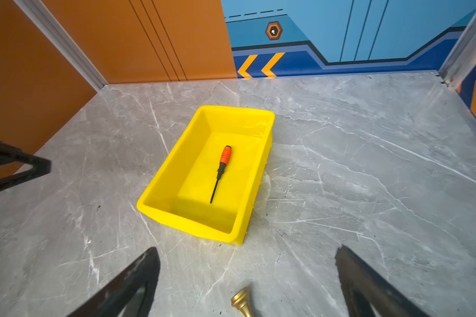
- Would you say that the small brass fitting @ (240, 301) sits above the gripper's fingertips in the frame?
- No.
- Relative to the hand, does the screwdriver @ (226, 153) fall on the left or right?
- Left.
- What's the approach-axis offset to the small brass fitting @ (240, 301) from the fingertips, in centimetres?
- Approximately 6.6 cm.
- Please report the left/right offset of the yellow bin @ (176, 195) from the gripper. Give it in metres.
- 0.142 m left.
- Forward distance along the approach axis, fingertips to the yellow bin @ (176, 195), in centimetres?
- Approximately 23.0 cm.
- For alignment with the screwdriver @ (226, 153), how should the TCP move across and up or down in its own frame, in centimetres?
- 4.4 cm left and 8.8 cm down.
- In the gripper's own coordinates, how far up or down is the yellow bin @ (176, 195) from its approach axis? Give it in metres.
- 0.149 m down.
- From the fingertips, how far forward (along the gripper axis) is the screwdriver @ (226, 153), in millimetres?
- Approximately 285 mm.
